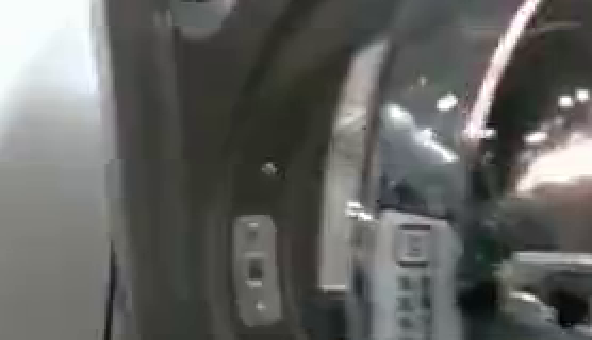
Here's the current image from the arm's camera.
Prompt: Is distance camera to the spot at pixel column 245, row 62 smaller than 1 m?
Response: Yes.

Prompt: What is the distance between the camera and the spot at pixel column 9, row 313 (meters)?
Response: 1.287 m.

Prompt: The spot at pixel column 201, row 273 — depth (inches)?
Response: 21.2 in.

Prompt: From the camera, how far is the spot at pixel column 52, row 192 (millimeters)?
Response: 1337 mm.

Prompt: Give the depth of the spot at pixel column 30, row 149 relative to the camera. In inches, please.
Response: 52.4 in.

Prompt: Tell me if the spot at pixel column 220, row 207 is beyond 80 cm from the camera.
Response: No.

